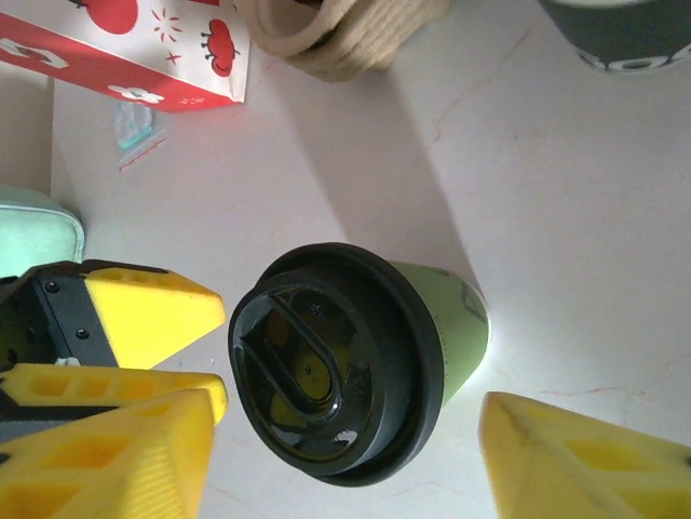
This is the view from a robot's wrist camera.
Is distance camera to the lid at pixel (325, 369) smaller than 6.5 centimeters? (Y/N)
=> N
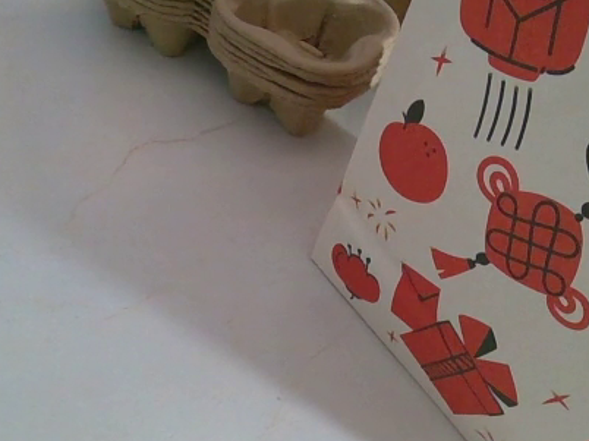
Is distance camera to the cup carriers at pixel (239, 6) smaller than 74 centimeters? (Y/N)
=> Y
